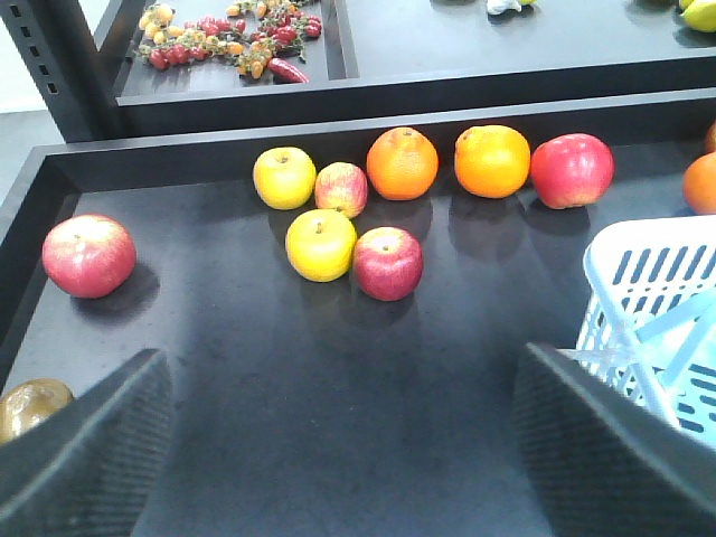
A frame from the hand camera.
Input: Is the white basket seen at (x=647, y=340) leftward or rightward of the gripper?
Output: right
Input: How far is the white basket seen at (x=647, y=340) beyond where the jaws currently end, along the gripper axis?
Output: 235 mm
